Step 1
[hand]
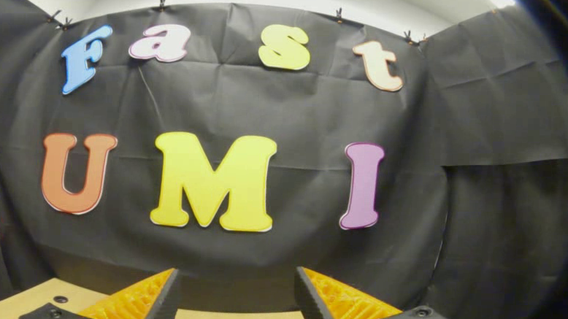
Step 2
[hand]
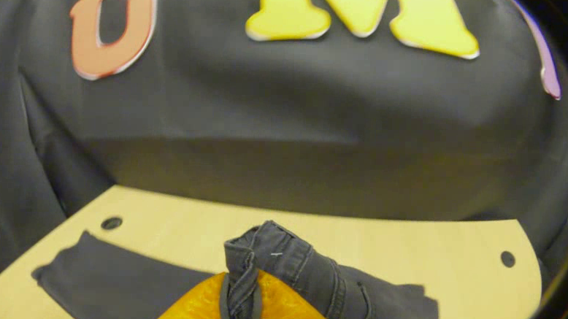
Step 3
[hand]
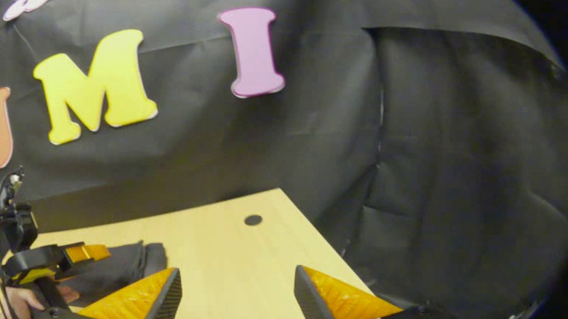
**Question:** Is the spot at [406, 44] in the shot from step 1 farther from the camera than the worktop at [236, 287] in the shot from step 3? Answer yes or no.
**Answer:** Yes

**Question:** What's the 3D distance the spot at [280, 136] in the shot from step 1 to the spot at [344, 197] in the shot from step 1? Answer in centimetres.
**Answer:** 32.1 cm

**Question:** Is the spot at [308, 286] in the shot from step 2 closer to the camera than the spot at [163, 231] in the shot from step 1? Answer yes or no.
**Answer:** Yes

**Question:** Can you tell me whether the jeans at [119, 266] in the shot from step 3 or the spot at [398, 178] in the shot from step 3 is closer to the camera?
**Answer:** The jeans at [119, 266] in the shot from step 3

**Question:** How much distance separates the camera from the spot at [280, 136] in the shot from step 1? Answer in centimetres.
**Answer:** 80.0 cm

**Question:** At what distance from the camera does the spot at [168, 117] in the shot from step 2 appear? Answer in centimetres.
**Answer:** 39.4 cm

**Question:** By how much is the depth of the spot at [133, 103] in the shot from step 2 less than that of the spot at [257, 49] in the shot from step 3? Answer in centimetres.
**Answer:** 21.0 cm

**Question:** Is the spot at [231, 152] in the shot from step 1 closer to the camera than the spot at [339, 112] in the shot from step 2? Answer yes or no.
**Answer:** No

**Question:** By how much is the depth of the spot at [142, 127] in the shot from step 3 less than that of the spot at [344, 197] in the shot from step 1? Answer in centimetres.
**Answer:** 22.6 cm

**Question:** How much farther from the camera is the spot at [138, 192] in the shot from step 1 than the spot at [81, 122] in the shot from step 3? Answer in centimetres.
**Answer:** 13.7 cm

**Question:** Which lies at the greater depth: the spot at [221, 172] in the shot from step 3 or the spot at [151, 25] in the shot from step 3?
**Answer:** The spot at [221, 172] in the shot from step 3

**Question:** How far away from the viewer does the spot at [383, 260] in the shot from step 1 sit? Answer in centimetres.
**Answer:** 79.2 cm

